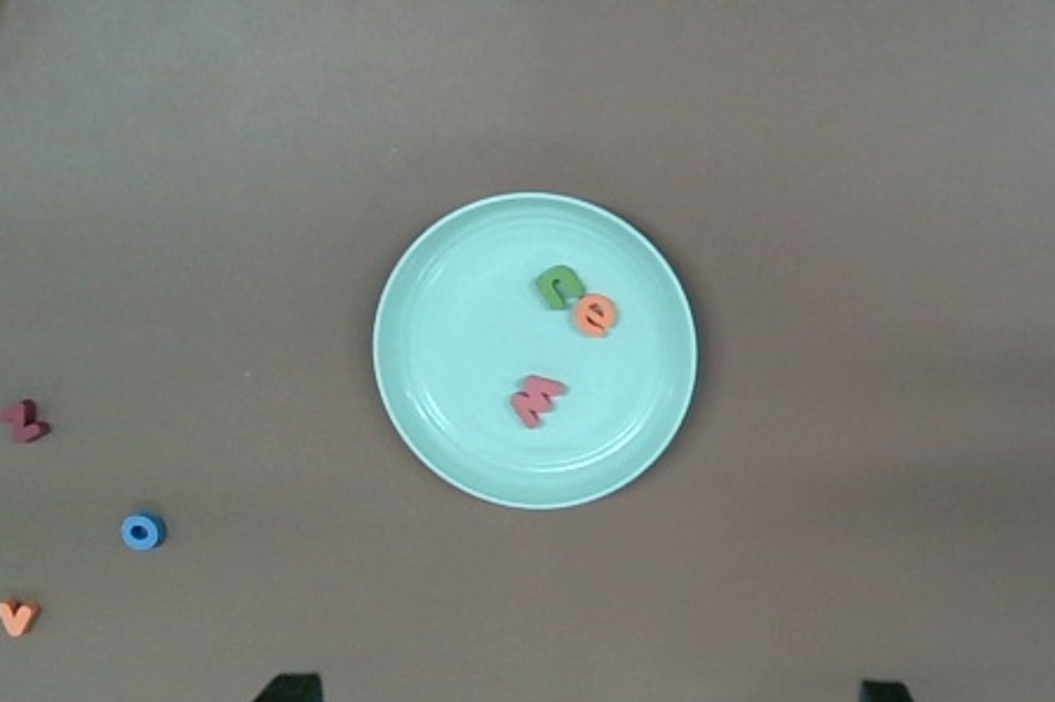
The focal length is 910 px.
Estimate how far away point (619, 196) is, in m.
0.561
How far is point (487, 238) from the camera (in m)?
0.557
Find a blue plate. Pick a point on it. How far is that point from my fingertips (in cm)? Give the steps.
Where the fingertips would meet: at (599, 700), depth ≈ 16.4 cm
Blue plate: at (468, 325), depth ≈ 57.5 cm
Forward = object depth − fingertip depth = 57.5 − 16.4 = 41.1 cm
Right of the fingertips ≈ -10.9 cm
Down from the fingertips ≈ -8.8 cm
Total distance = √(forward² + right² + down²) = √(41.1² + (-10.9)² + (-8.8)²) = 43.4 cm
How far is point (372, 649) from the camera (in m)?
0.634
